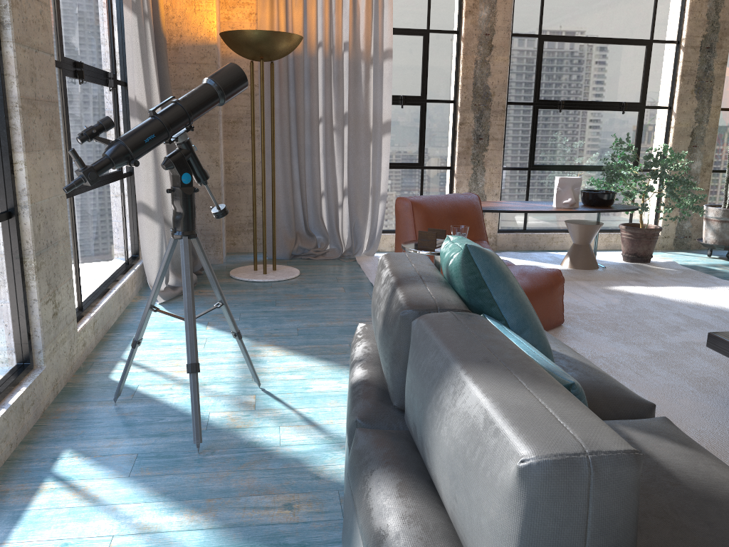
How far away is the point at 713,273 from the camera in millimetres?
5514

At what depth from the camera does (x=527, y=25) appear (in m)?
5.97

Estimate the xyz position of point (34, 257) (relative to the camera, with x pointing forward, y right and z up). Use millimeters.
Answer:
(2520, -1317, 64)

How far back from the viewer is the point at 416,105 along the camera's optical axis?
5975 millimetres

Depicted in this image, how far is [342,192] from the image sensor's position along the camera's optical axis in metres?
5.73

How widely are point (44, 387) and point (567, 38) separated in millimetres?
5468

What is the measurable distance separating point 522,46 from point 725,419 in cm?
437

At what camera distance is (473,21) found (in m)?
5.80

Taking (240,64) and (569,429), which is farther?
(240,64)

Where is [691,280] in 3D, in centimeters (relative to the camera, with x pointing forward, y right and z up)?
(517, 268, -6)

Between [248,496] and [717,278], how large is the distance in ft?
15.4

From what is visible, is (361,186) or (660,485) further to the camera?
(361,186)

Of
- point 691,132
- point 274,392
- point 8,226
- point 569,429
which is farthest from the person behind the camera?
point 691,132

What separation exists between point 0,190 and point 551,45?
204 inches

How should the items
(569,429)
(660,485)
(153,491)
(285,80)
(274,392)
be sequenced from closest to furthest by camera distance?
(569,429) → (660,485) → (153,491) → (274,392) → (285,80)

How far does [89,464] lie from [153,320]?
1.72 m

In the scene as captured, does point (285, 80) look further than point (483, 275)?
Yes

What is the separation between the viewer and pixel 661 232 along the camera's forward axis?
6563 millimetres

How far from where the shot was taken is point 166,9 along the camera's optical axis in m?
4.96

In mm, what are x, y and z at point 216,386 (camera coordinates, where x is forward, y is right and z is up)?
(2889, -676, -516)

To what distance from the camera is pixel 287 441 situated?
240 cm

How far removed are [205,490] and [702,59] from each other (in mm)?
6308

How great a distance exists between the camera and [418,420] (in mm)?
1466
